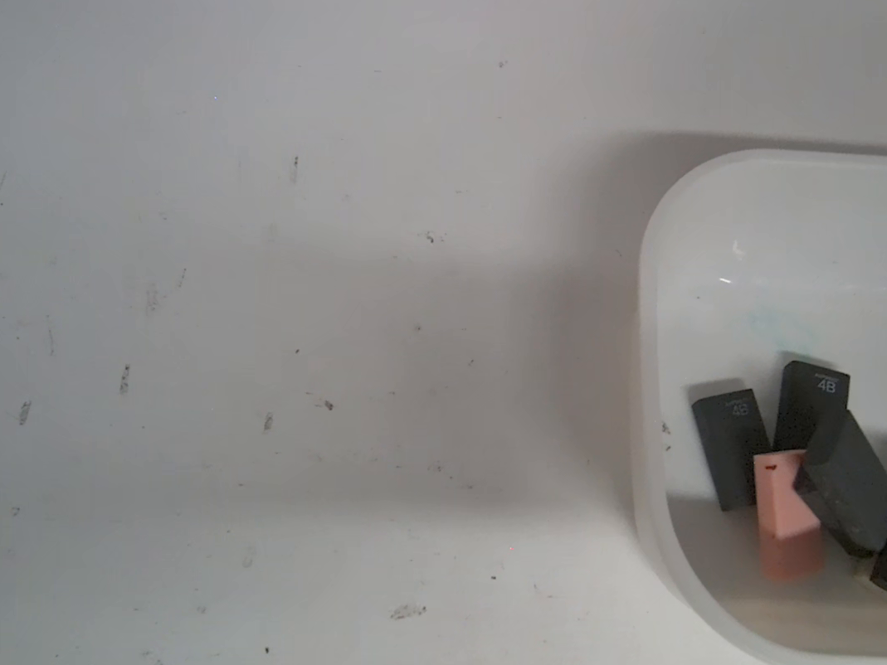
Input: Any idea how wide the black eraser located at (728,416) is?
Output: My estimate is 2.7 centimetres.
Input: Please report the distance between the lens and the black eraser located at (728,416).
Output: That's 22.8 centimetres.
